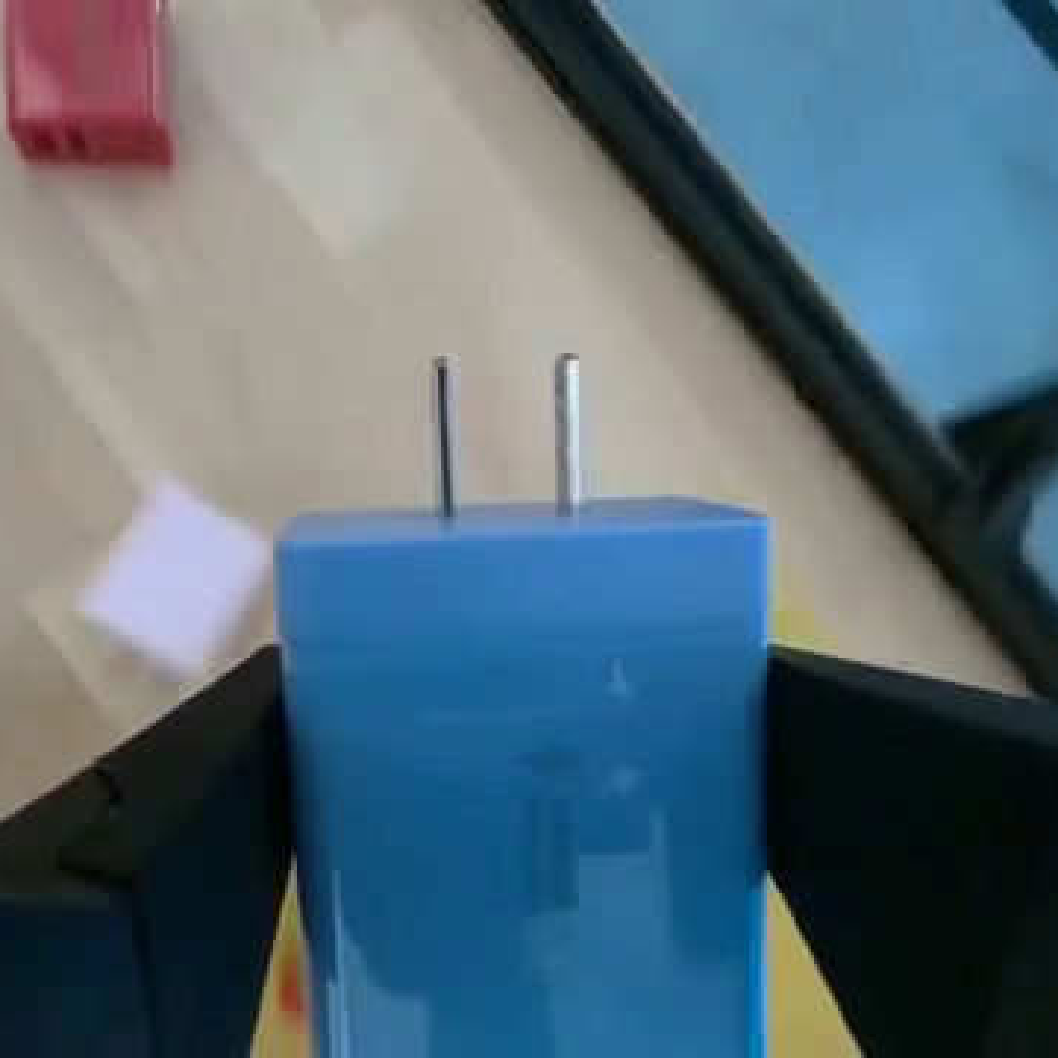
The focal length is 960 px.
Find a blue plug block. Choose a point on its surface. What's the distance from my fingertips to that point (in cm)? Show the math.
Where the fingertips would meet: pixel (524, 688), depth ≈ 10.9 cm
Blue plug block: pixel (524, 692), depth ≈ 8.6 cm
Forward = object depth - fingertip depth = 8.6 - 10.9 = -2.3 cm
Right of the fingertips ≈ -0.2 cm
Down from the fingertips ≈ -0.3 cm
Straight-line distance = √(forward² + right² + down²) = √((-2.3)² + (-0.2)² + (-0.3)²) = 2.3 cm
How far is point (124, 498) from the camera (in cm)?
28.7
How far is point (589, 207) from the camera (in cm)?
32.5
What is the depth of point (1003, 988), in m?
0.06
